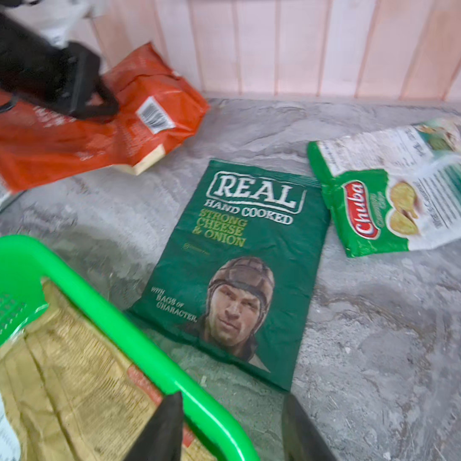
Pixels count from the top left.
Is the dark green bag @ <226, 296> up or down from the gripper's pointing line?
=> Down
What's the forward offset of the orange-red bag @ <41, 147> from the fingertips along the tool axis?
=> 28.2 centimetres
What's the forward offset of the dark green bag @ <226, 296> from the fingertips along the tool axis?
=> 20.6 centimetres
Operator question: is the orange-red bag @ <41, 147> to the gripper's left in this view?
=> Yes
